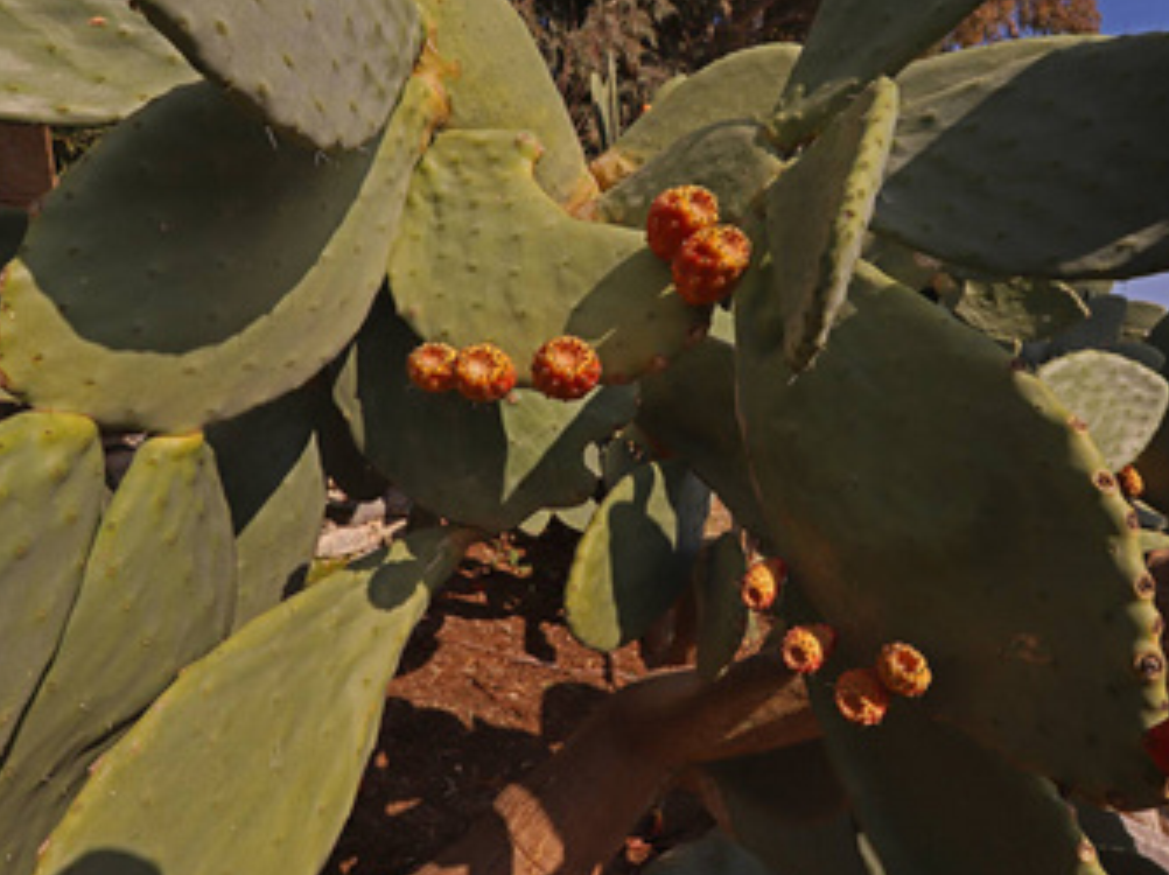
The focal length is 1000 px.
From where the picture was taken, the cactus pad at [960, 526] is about 19.5 inches away.
